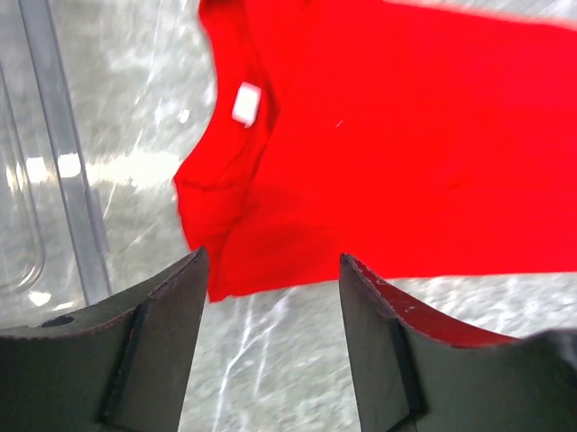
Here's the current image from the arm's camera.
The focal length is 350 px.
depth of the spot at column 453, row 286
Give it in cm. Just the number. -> 36.5
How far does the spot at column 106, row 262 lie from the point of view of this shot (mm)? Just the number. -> 269
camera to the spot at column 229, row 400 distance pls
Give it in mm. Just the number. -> 306
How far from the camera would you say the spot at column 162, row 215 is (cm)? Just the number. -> 27.8
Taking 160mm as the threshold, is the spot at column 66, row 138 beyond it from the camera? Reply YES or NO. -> YES
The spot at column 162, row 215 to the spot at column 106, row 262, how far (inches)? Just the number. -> 2.2
